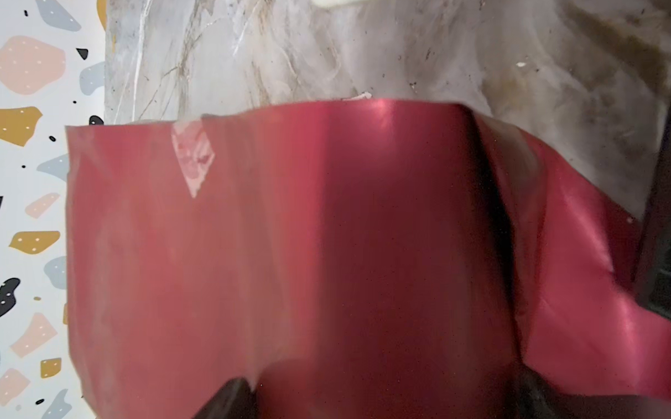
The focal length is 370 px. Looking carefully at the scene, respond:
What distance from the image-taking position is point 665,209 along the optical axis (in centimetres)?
6.5

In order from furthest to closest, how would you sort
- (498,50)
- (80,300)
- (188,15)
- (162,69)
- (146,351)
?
(162,69), (188,15), (80,300), (146,351), (498,50)

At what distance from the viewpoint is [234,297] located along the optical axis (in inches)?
3.91

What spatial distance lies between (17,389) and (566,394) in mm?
593

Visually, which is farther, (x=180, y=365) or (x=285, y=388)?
(x=180, y=365)

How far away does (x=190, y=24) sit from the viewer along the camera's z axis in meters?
0.296

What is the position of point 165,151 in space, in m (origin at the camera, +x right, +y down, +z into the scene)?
(-0.055, -0.018, 0.133)

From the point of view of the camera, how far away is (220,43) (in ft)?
0.866

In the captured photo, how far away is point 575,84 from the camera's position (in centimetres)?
10.5

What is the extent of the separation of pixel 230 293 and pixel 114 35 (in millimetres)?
430

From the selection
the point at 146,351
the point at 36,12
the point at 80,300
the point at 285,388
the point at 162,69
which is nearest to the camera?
the point at 285,388

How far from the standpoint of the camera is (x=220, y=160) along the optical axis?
0.105 meters

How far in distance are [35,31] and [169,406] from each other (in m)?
0.482

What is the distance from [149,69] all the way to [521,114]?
1.125ft

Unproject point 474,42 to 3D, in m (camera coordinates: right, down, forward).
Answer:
(0.052, -0.058, 0.129)

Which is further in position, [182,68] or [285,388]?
[182,68]

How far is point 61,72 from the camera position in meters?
0.469

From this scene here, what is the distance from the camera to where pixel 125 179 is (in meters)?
0.154

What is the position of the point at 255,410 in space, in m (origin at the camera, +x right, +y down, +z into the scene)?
(-0.019, 0.046, 0.097)

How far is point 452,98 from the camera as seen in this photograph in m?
0.137

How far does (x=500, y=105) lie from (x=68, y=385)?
604mm
